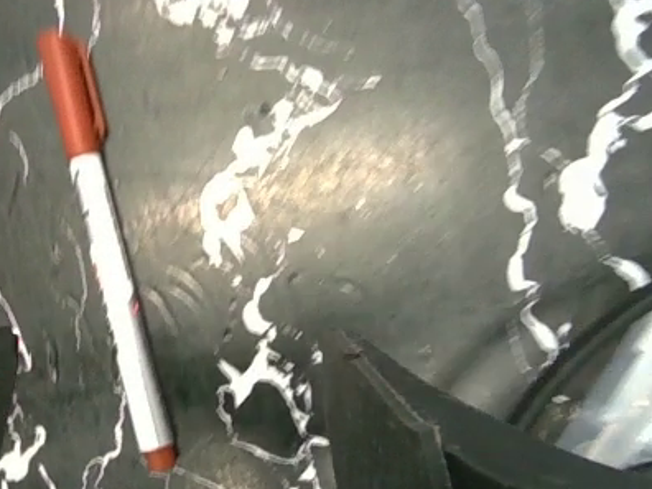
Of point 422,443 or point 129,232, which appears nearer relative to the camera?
point 422,443

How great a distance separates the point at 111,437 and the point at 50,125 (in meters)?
0.103

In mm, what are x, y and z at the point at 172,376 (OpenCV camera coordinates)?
(-49, 42, 222)

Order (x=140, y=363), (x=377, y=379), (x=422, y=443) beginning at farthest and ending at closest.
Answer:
1. (x=140, y=363)
2. (x=377, y=379)
3. (x=422, y=443)

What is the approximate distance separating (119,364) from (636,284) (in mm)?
156

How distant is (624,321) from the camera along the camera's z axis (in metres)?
0.206

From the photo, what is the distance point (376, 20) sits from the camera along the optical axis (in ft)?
0.747

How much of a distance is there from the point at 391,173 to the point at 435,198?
0.015 metres

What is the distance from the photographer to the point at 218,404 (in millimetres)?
222

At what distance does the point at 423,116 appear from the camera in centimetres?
22.7

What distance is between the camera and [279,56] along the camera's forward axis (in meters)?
0.226

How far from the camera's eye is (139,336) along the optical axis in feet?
0.710

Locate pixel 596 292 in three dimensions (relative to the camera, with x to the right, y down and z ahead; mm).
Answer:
(78, 14, 226)

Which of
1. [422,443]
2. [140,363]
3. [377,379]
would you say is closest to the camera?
[422,443]

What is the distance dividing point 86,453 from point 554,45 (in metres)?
0.192

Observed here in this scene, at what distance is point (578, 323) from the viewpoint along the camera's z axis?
0.741 ft

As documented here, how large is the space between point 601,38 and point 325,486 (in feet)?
0.519

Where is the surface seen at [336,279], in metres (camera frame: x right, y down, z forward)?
(0.002, 0.011, 0.224)

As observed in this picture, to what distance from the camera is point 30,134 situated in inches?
8.78

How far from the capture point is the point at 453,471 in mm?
75

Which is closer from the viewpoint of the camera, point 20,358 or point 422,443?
point 422,443

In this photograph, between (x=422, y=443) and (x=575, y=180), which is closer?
(x=422, y=443)

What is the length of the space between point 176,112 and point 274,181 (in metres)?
0.038
